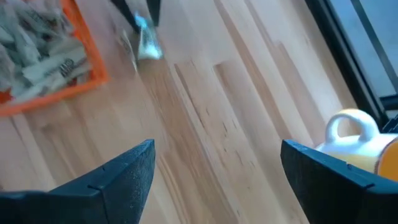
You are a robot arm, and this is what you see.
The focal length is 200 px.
How far in front of the end effector tip, along its axis, is the tray near (47, 56)? Answer in a sentence.
The fingertips would draw even with the tray near (47, 56) after a forward move of 0.131 m.

Give the two-axis move, ignoring depth, that centers the gripper on the tray near (47, 56). Answer in a sentence.
The alignment correction needed for the tray near (47, 56) in the gripper's frame is 0.181 m left and 0.036 m up.

